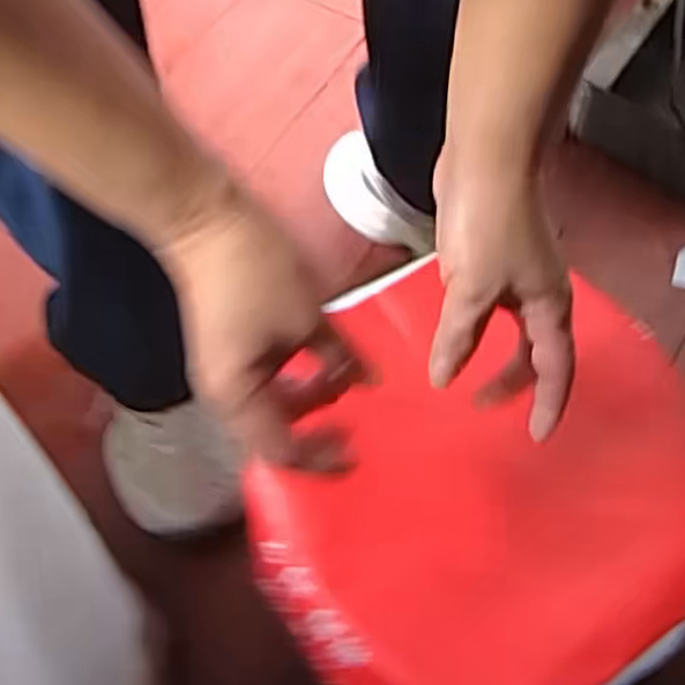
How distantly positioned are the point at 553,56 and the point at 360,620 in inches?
12.09

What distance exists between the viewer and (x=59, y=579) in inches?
20.09

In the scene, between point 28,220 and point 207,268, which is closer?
point 207,268

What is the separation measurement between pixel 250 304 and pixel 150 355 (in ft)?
0.858

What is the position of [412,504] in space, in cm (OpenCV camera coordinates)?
(4.3, 9.9, 51.5)

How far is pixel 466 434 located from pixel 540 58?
0.277 m

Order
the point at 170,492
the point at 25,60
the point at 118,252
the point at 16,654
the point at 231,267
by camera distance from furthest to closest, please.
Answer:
the point at 170,492
the point at 118,252
the point at 16,654
the point at 231,267
the point at 25,60

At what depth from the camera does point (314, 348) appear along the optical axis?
346 millimetres

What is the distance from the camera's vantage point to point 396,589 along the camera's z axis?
476mm

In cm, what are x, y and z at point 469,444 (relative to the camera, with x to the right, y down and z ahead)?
(8.1, 6.5, 54.0)

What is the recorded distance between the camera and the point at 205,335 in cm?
33.7

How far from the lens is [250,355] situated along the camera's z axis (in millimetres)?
331

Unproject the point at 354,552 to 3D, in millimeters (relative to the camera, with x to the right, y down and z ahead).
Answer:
(7, 122, 492)

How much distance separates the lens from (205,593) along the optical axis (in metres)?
0.656

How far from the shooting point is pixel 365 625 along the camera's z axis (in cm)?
46.7

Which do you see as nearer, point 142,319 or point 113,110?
point 113,110

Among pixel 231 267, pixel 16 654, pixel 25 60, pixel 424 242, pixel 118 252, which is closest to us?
pixel 25 60

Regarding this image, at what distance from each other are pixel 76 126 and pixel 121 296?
21.6 centimetres

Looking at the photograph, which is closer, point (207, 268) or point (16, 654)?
point (207, 268)

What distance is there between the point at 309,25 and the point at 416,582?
668 millimetres

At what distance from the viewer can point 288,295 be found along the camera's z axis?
330 mm

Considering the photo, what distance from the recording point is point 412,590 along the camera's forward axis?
475mm

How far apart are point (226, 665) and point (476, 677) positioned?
0.254 metres
